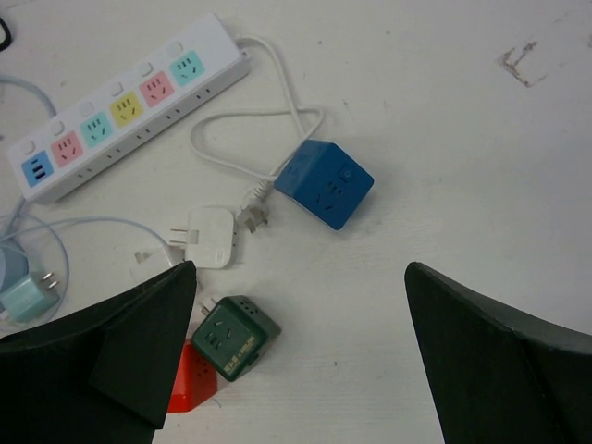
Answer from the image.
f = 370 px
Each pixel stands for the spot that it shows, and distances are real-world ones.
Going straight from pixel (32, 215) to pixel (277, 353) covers 35.9 cm.
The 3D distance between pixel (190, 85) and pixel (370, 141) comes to 20.7 cm.
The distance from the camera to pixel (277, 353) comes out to 36.9 cm.
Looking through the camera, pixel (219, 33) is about 40.2 cm away.
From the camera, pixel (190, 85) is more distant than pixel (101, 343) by 31.8 cm.
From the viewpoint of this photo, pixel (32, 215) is 45.6 cm away.
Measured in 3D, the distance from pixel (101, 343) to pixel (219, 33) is 40.6 cm.
